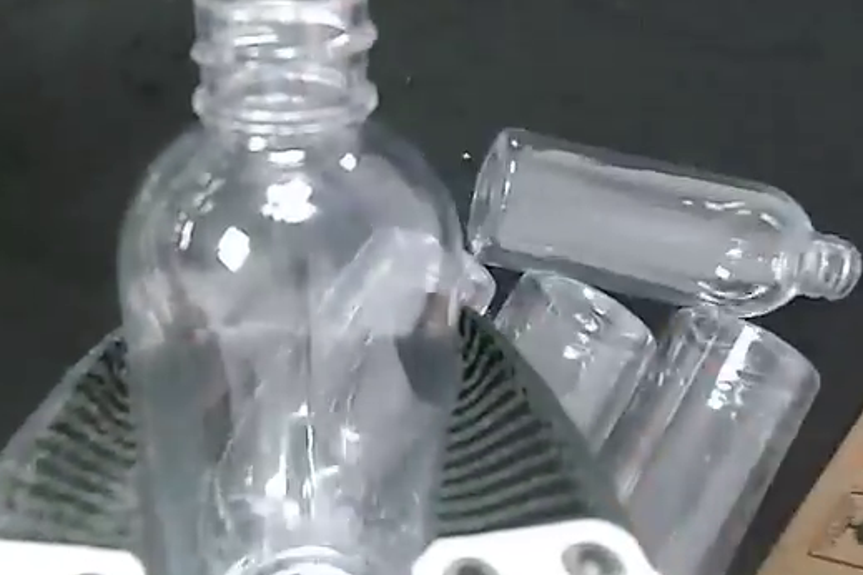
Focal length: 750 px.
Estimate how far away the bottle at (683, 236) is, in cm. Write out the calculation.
Real size ≈ 12.1 cm
Edges: (476, 190), (858, 275)
Size in the image = sqrt((858 - 476)^2 + (275 - 190)^2) = 391 px
Depth = focal length * real size / size in the image = 750 * 12.1 / 391 = 23.2 cm
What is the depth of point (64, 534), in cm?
9.7
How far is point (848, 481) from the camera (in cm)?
21.6
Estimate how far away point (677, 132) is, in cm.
25.1
